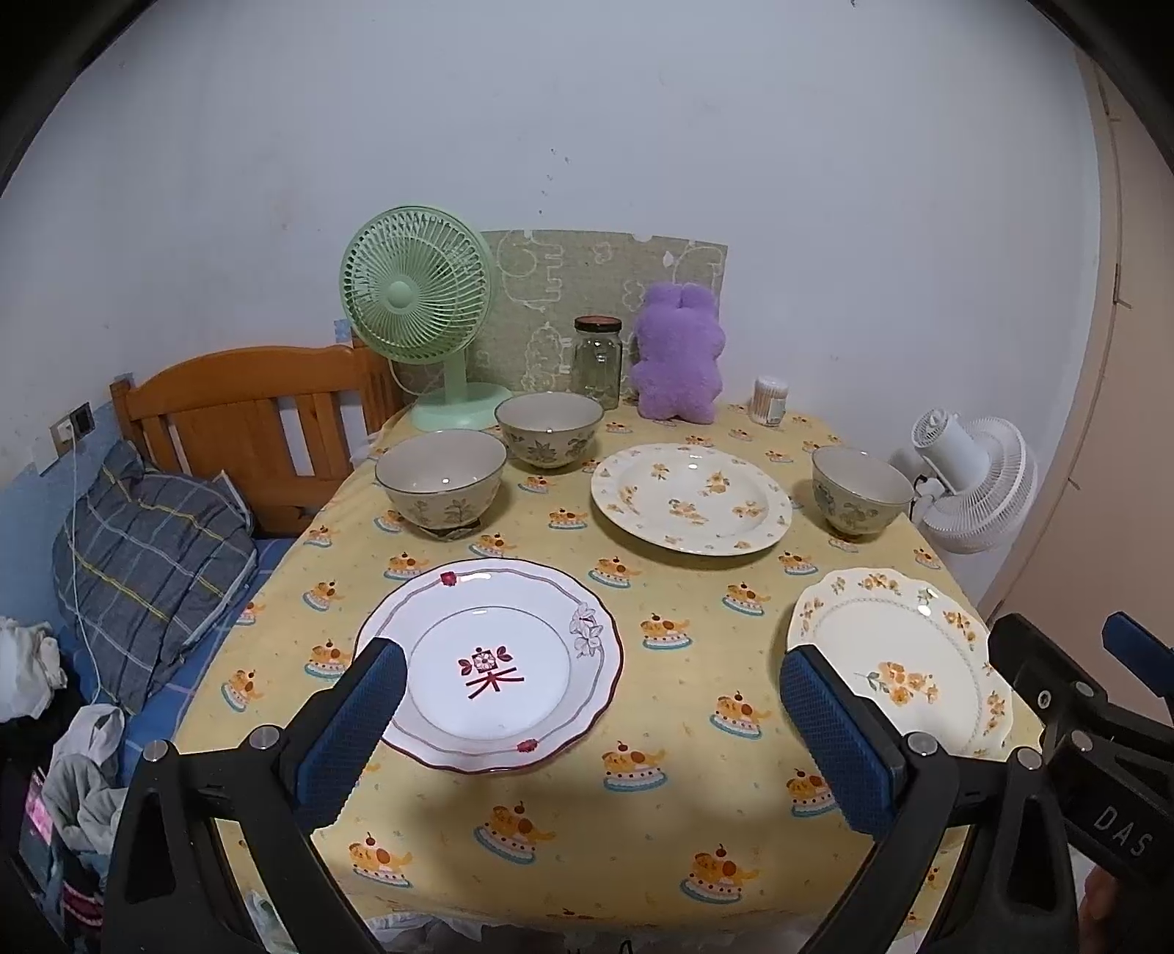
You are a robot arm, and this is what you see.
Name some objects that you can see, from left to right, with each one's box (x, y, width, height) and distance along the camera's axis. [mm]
1. wooden bed headboard: [110, 341, 293, 195], 723 mm
2. green fan: [340, 205, 171, 226], 450 mm
3. cream floral plate: [355, 558, 268, 215], 295 mm
4. floral ceramic bowl: [376, 429, 130, 102], 444 mm
5. floral ceramic bowl: [495, 392, 108, 76], 553 mm
6. glass jar: [572, 316, 51, 93], 636 mm
7. cream floral plate: [591, 443, 201, 113], 479 mm
8. purple plush toy: [631, 283, 95, 141], 616 mm
9. toothpick container: [748, 376, 40, 52], 670 mm
10. cream floral plate: [787, 568, 226, 189], 303 mm
11. floral ceramic bowl: [812, 445, 102, 91], 376 mm

